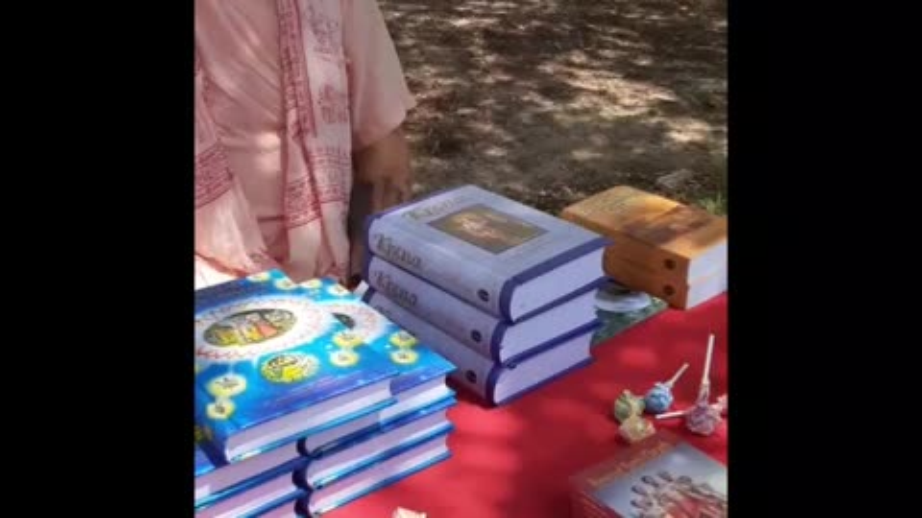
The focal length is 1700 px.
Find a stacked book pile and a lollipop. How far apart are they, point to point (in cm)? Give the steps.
Stacked book pile: pixel (488, 286), depth ≈ 153.4 cm
Lollipop: pixel (705, 373), depth ≈ 158.7 cm
Offset in the image plane ≈ 22.0 cm
Depth offset = 158.7 − 153.4 = 5.3 cm
Distance = √(offset in the image plane² + depth offset²) = √(22.0² + 5.3²) = 22.6 cm
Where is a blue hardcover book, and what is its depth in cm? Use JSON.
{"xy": [488, 250], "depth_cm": 158.5}
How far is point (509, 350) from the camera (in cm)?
155.1
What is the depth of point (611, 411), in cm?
155.9
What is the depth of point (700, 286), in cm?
176.2
